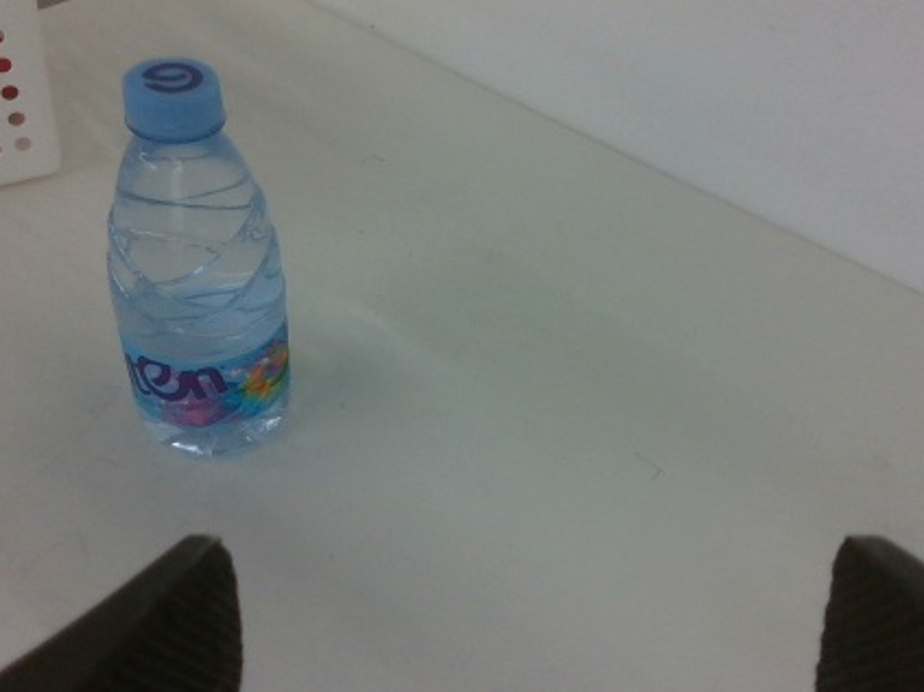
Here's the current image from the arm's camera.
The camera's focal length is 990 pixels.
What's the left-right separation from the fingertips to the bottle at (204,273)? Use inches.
Close to 4 in to the left.
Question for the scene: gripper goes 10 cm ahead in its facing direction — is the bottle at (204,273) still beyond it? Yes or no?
Yes.
